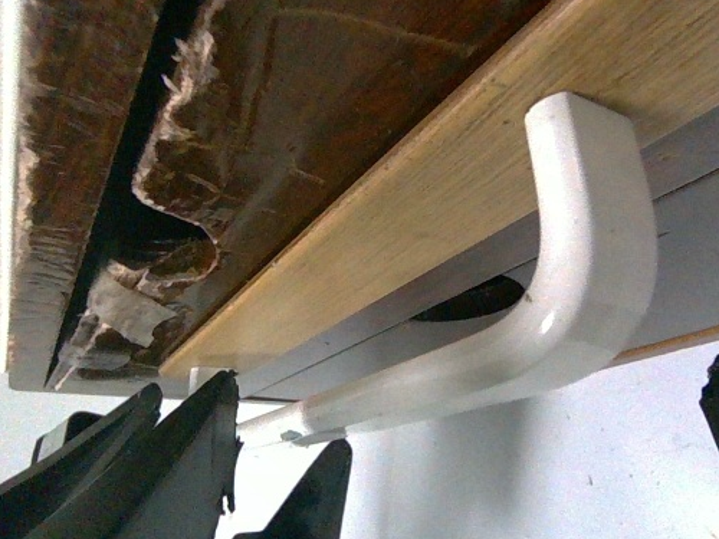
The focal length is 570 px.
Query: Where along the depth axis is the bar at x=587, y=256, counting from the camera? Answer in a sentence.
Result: In this image, the depth of the bar at x=587, y=256 is roughly 57 millimeters.
